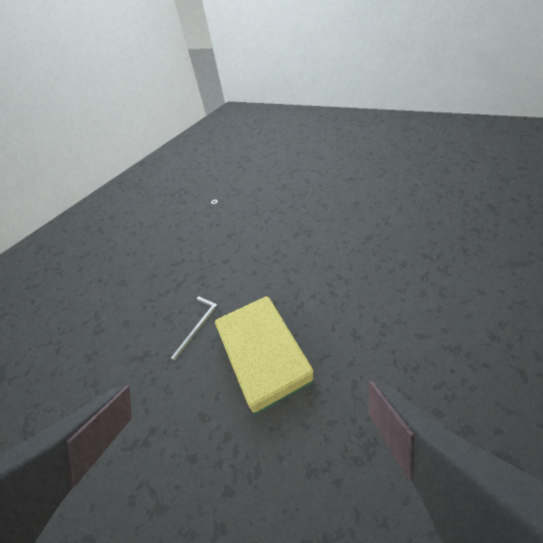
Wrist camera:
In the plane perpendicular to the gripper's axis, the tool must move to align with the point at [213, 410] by 4.4 cm to the left and 8.6 cm down.
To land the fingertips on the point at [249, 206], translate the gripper 2.7 cm to the left, 13.5 cm up and 36.1 cm forward.
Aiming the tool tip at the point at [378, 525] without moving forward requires 8.3 cm to the right and 13.0 cm down.
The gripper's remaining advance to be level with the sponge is 14.3 cm.
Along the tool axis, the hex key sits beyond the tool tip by 19.9 cm.
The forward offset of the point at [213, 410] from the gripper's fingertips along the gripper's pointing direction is 13.8 cm.
